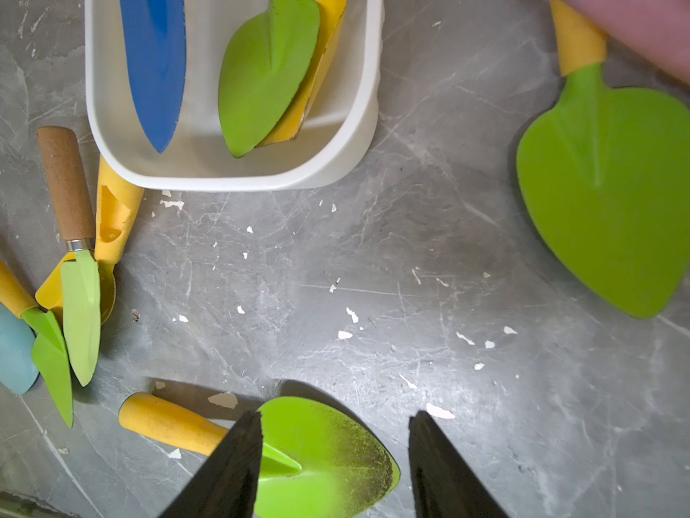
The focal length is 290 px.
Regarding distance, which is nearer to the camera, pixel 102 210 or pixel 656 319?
pixel 656 319

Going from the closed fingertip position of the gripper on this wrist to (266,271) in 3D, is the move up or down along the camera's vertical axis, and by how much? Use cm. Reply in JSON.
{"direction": "up", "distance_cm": 4.2}

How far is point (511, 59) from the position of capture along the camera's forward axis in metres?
0.165

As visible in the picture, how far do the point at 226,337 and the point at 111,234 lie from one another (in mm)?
112

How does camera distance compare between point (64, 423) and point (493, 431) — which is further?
point (64, 423)

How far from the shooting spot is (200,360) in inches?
8.72

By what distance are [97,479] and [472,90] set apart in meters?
0.421

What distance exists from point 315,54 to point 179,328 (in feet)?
0.675

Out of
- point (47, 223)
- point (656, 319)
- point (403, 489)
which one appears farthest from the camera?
point (47, 223)

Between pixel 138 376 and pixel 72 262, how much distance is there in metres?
0.105

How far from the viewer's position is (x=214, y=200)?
212 mm

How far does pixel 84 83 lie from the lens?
0.239 meters

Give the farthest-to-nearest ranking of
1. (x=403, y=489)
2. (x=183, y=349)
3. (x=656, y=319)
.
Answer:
(x=183, y=349), (x=403, y=489), (x=656, y=319)

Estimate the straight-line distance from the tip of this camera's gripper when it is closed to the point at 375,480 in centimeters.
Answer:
12.1

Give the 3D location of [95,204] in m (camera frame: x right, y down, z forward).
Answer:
(-0.221, -0.045, 0.242)

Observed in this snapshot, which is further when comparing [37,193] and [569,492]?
[37,193]

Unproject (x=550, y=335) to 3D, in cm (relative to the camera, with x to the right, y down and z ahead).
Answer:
(11.0, 3.9, 16.6)

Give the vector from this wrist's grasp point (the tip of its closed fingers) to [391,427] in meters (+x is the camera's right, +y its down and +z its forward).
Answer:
(0.035, 0.050, 0.093)

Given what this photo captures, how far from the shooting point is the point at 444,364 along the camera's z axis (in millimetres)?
179

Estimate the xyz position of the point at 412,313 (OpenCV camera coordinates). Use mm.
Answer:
(40, 31, 182)

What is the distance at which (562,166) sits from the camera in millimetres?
157

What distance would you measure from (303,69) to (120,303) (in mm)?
233

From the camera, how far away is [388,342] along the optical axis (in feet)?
0.611

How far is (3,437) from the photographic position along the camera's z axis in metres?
0.287

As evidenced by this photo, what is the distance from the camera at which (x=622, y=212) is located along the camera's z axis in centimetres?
15.1

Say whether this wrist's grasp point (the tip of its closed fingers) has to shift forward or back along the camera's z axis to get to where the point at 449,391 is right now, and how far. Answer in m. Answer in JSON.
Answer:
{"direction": "forward", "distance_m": 0.084}

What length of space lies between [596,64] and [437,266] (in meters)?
0.113
